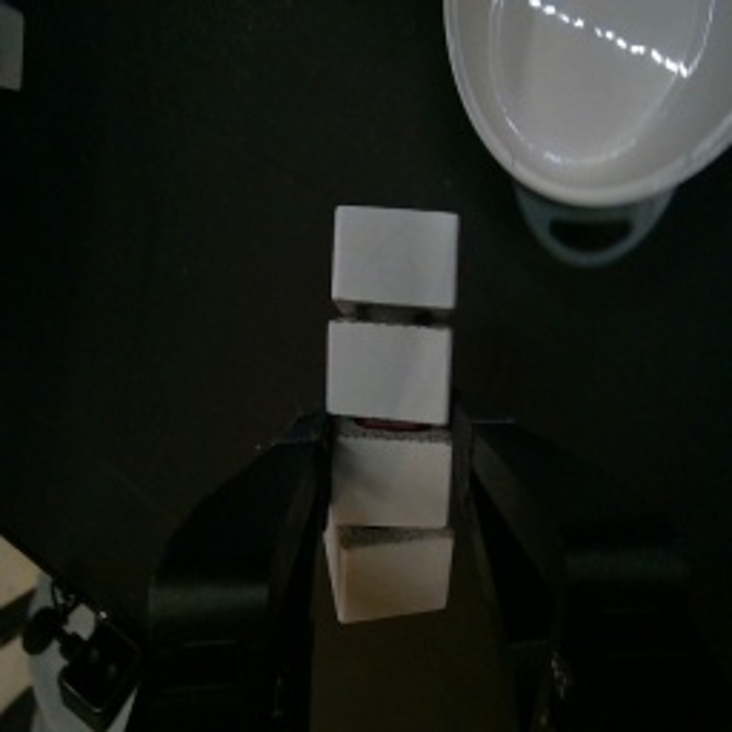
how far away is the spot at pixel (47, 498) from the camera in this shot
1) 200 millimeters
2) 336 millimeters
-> 2) 336 millimeters
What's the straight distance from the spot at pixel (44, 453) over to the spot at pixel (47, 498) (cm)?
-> 2.8 centimeters
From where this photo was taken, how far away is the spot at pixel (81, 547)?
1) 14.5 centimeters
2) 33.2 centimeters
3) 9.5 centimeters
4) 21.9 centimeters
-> 2) 33.2 centimeters
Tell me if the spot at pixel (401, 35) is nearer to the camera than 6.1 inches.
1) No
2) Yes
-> 1) No
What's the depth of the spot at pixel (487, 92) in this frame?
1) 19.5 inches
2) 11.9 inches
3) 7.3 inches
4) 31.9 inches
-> 3) 7.3 inches
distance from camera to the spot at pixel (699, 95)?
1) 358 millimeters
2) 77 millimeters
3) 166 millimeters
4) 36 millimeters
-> 3) 166 millimeters
